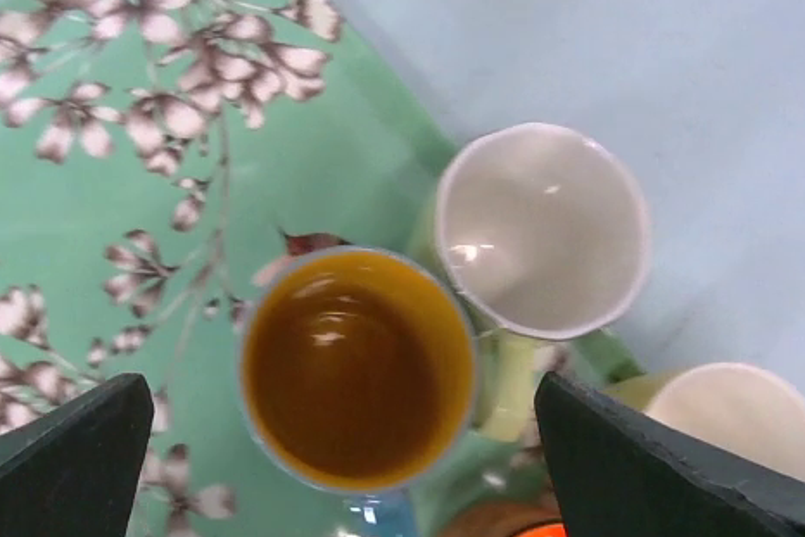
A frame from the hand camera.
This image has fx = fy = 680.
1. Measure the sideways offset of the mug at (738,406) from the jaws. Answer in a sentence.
The sideways correction needed to align the end effector with the mug at (738,406) is 16.3 centimetres to the right.
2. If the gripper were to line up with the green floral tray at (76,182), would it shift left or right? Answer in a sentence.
With the gripper as reference, the green floral tray at (76,182) sits to the left.
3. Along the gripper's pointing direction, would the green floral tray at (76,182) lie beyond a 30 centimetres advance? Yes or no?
No
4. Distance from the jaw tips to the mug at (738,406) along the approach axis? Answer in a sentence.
Only counting the approach direction, the mug at (738,406) is forward of the fingertip plane by 6.3 centimetres.
